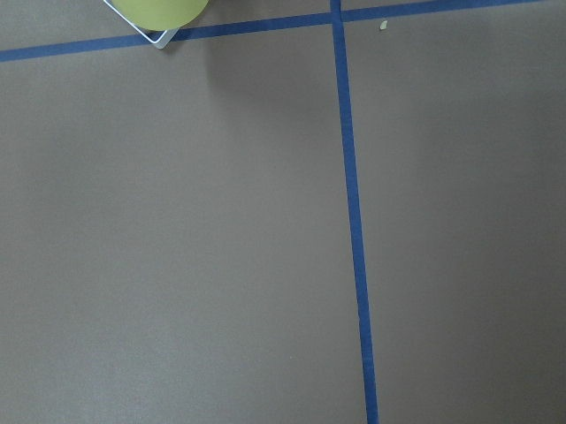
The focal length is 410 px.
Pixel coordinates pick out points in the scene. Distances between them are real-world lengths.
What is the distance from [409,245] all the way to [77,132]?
0.314 m

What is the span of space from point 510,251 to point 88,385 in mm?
398

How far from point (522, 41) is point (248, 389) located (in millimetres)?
388

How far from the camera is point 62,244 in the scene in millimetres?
375

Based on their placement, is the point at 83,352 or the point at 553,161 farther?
the point at 83,352

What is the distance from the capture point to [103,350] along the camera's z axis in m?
0.377

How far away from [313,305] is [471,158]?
18.8cm

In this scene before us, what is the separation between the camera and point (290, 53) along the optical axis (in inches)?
14.17

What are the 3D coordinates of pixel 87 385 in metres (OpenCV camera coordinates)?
(-0.181, 0.158, 0.379)

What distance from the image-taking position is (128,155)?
0.369 m

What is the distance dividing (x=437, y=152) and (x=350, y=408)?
0.240 meters

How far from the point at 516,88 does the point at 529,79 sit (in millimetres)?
13

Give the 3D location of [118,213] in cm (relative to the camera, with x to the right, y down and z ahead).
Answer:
(-14.9, -0.1, 37.2)

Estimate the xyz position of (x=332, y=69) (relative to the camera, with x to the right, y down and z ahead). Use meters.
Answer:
(0.042, -0.127, 0.359)

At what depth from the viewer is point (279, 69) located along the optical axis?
1.184 ft

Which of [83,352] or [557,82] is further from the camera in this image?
[83,352]

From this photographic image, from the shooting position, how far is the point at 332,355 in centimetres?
36.8

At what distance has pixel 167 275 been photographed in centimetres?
37.2

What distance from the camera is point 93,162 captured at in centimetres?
37.1

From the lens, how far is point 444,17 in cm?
35.3
